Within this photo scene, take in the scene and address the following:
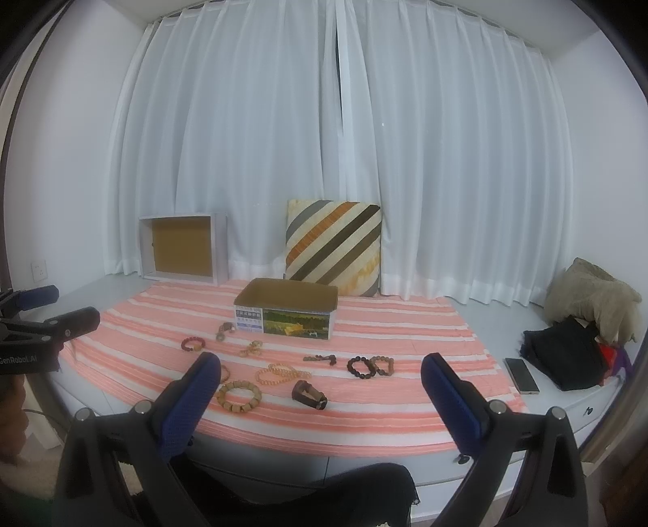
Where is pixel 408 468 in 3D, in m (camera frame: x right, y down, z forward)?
(0.148, 0.314, 0.308)

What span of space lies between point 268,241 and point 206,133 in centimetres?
59.1

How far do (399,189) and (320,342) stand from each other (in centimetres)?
65.8

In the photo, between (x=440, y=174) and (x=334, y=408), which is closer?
(x=334, y=408)

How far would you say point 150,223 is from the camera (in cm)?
103.1

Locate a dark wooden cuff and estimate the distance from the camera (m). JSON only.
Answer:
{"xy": [309, 394], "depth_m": 0.450}

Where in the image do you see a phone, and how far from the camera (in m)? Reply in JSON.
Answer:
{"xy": [521, 375], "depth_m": 0.472}

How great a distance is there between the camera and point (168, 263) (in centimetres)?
110.8

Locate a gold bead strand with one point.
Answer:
(280, 374)

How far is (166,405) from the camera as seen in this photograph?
0.209 feet

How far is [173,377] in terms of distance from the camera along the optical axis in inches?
17.88

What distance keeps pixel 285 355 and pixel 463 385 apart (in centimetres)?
55.7

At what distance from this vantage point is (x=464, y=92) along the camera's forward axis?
73.0 cm

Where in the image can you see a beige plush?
[591, 296]

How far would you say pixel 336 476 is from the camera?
0.31 metres

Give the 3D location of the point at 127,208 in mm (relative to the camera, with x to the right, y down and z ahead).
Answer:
(-992, -368, 956)

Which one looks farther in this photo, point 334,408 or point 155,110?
point 155,110

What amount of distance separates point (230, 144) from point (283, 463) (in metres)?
1.11

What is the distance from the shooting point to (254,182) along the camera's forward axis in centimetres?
95.6

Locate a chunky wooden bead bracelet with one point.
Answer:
(239, 395)

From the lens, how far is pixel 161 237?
106.9cm

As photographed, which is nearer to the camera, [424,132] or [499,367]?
[499,367]
